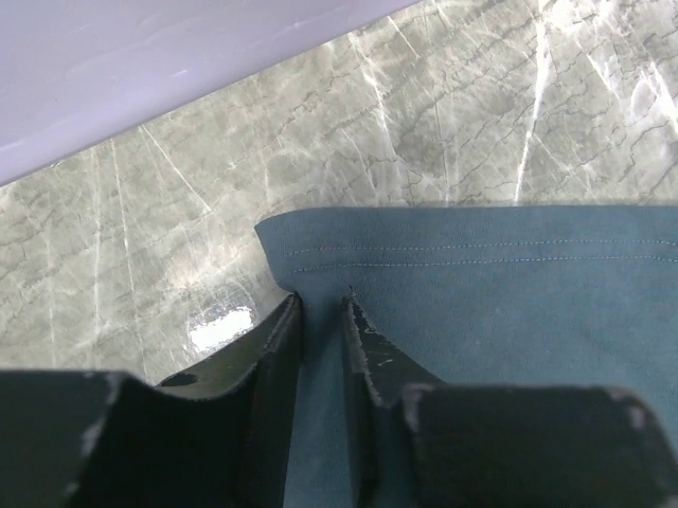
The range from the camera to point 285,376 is 0.079 m.
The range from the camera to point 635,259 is 0.156 m.
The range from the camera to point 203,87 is 0.152 m.
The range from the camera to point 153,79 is 0.151 m.
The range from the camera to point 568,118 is 0.158 m.
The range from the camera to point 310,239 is 0.152 m.
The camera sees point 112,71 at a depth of 0.150 m.
